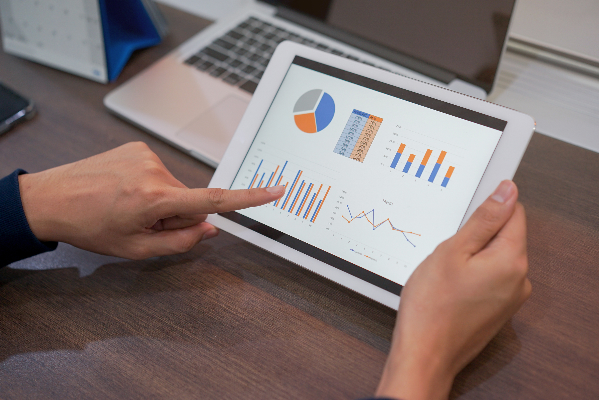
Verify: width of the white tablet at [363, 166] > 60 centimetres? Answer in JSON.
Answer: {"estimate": false}
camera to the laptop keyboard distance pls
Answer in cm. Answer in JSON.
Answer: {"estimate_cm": 56.5}
